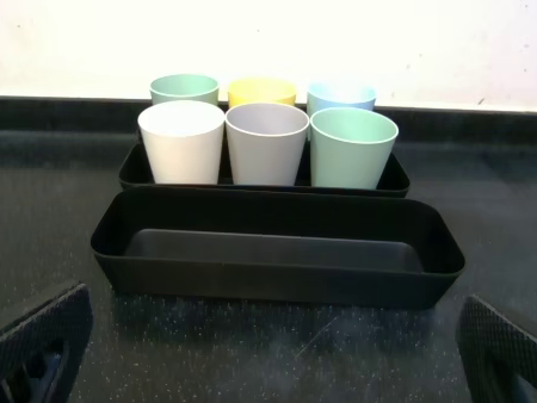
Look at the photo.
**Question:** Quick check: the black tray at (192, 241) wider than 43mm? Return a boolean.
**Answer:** True

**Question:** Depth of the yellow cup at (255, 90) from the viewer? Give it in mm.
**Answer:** 418mm.

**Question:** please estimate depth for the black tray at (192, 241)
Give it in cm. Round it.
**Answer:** 34cm.

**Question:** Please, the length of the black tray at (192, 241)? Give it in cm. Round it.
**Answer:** 27cm.

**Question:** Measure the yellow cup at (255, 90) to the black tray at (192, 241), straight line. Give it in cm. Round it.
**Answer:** 18cm.

